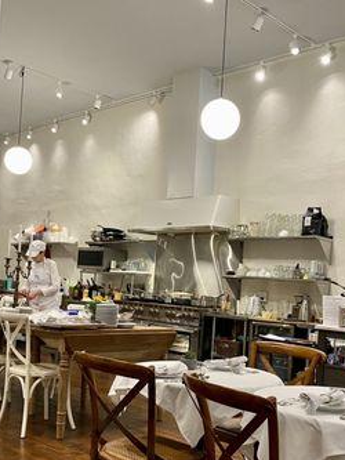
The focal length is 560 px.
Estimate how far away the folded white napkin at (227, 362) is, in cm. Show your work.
Edges: (203, 365), (247, 360)
Physical span ≈ 26.3 cm
Span in the image = √((247 − 203)² + (365 − 360)²) = 44 px
Distance = focal length × physical span ÷ span in the image = 560 × 26.3 ÷ 44 = 334.7 cm
